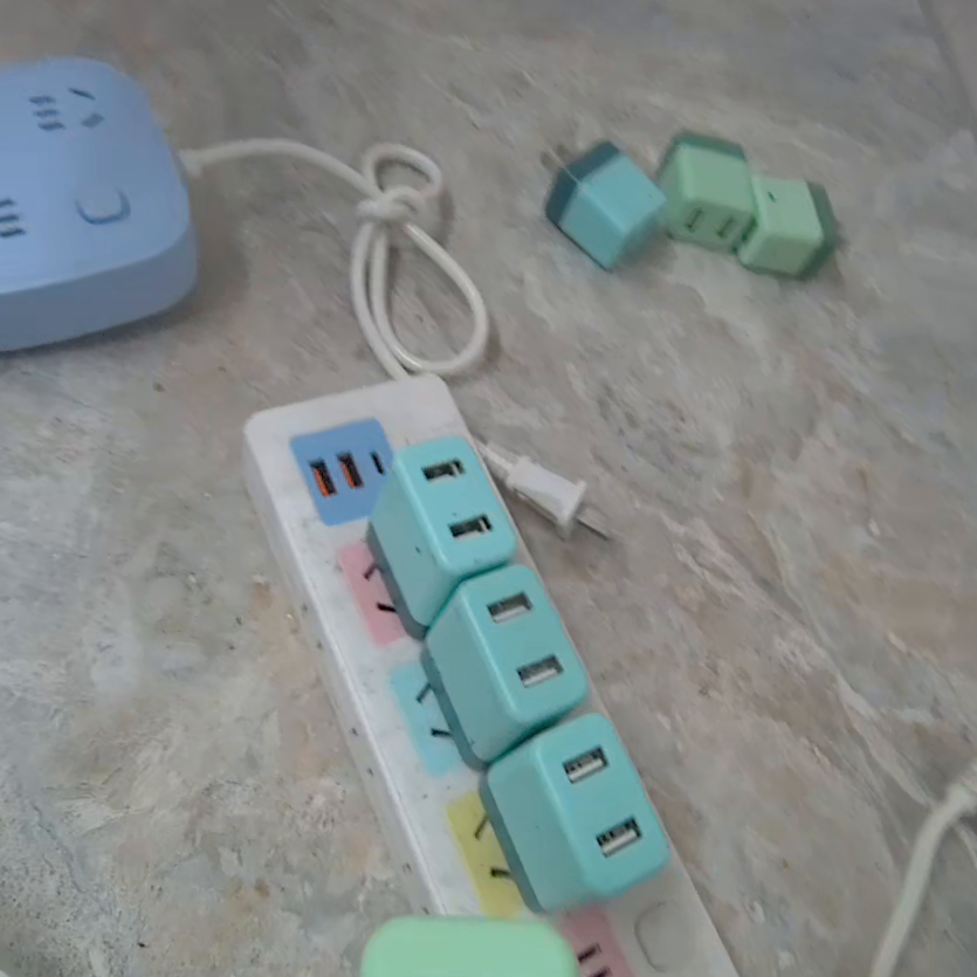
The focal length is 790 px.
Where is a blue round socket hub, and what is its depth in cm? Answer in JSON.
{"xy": [22, 165], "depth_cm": 28.4}
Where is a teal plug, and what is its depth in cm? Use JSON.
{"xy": [506, 673], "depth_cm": 21.7}
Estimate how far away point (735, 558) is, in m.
0.359
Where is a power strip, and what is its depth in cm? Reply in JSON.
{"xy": [318, 448], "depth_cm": 28.0}
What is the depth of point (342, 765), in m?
0.270
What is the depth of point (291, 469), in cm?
27.4
